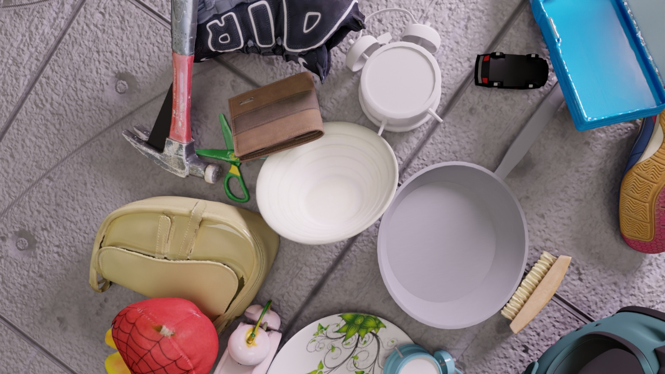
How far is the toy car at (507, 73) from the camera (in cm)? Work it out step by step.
Opposite edges: (474, 68), (548, 72)
True span: about 9.3 cm
Span in the image = sqrt((548 - 474)^2 + (72 - 68)^2) = 74 px
Focal length: about 480 px
Depth = focal length * true span / span in the image = 480 * 9.3 / 74 = 60.3 cm
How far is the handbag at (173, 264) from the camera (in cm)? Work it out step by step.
Opposite edges: (100, 225), (263, 282)
True span: about 22.8 cm
Span in the image = sqrt((263 - 100)^2 + (282 - 225)^2) = 173 px
Depth = focal length * true span / span in the image = 480 * 22.8 / 173 = 63.3 cm
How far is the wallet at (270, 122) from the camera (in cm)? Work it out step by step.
Opposite edges: (231, 131), (318, 103)
True span: about 11.8 cm
Span in the image = sqrt((318 - 231)^2 + (131 - 103)^2) = 91 px
Depth = focal length * true span / span in the image = 480 * 11.8 / 91 = 62.2 cm
